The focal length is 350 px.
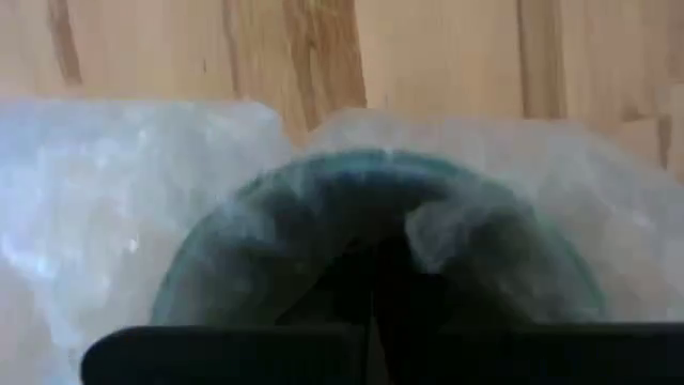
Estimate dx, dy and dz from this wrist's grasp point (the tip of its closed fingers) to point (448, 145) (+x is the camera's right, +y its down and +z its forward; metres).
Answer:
(0.038, -0.040, 0.048)

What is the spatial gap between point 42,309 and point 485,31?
24.8 centimetres

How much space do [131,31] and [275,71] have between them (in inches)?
2.72

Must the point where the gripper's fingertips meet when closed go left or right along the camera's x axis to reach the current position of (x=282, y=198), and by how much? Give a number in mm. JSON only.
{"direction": "left", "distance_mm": 33}

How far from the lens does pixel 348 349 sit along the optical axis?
1.32 inches

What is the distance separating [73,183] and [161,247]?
0.054 m

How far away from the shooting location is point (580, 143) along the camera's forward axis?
154 mm

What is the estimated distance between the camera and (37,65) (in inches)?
6.39

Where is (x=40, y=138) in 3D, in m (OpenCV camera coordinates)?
(-0.146, -0.027, 0.166)

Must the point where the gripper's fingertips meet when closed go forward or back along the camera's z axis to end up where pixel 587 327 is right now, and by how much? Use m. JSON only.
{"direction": "back", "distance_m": 0.073}

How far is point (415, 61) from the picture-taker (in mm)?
153

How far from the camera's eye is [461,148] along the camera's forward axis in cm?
15.7

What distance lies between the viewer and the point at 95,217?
170mm

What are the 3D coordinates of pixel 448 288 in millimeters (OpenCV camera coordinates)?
(22, 19, 70)

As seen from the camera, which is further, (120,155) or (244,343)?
(120,155)

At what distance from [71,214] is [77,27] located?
8.9cm

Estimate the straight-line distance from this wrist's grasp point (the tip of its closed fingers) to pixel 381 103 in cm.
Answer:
7.6

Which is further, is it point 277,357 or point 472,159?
point 472,159

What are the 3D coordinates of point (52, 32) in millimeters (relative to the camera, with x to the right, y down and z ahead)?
(-134, -75, 160)

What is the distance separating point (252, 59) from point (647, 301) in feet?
0.694

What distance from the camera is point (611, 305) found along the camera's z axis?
0.508 feet

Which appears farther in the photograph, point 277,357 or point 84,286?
point 84,286

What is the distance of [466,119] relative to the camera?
6.10 inches

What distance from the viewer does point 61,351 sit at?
171 millimetres
